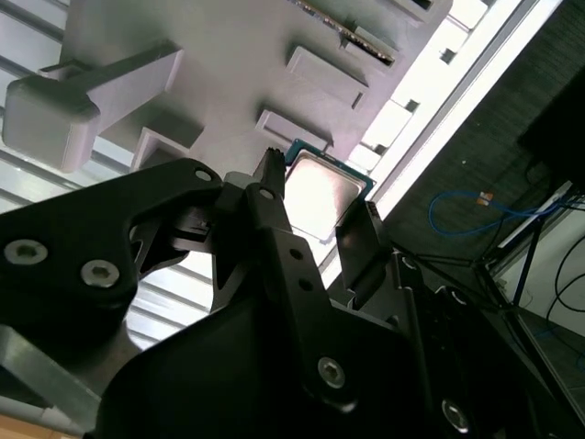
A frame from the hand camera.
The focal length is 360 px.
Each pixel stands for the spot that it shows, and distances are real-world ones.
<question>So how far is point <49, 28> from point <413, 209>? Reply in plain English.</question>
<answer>A straight line from point <49, 28> to point <413, 209> would be 121.6cm long.</answer>
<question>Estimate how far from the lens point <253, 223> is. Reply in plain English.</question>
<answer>By my estimate, point <253, 223> is 9.7cm from the camera.</answer>
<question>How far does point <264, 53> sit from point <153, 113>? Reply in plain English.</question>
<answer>The real-world distance between point <153, 113> and point <264, 53> is approximately 9.6cm.</answer>
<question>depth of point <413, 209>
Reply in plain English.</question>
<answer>The estimated depth of point <413, 209> from the camera is 130.1cm.</answer>
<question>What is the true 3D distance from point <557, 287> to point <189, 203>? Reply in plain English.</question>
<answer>Taking depth into account, point <557, 287> and point <189, 203> are 155.9cm apart.</answer>
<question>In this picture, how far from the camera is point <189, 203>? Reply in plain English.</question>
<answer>The camera sees point <189, 203> at a depth of 10.2cm.</answer>
